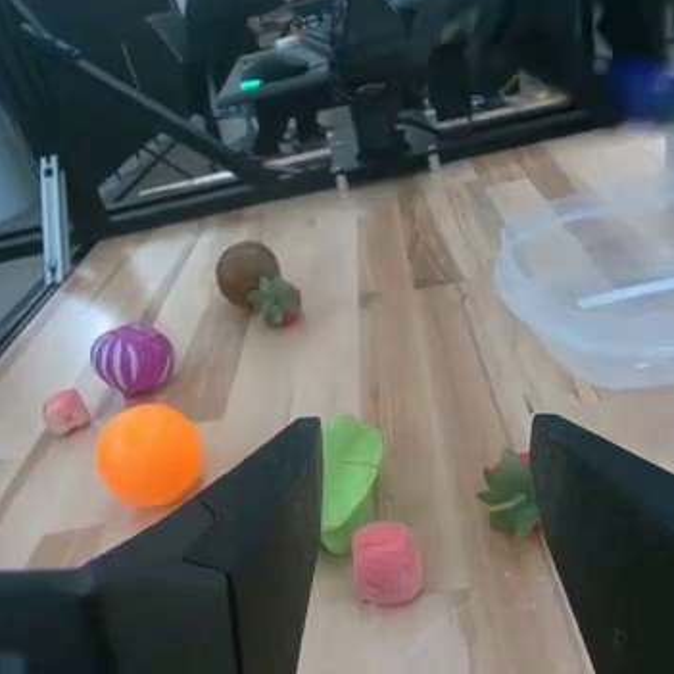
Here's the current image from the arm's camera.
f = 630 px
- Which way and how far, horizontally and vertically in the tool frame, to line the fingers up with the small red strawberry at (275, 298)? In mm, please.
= left by 81, down by 82
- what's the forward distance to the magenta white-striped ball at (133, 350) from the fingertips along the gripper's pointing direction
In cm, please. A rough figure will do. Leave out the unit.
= 28
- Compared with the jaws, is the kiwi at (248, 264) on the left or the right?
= left
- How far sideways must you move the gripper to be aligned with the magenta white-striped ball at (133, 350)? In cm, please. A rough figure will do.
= left by 17
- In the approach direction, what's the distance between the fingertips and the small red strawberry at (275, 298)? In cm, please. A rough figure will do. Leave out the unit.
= 34
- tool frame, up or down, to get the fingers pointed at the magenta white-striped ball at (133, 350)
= down
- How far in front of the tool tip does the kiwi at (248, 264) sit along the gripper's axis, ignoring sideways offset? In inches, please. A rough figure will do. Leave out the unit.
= 15
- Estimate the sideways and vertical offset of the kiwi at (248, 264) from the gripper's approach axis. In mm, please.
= left by 106, down by 65
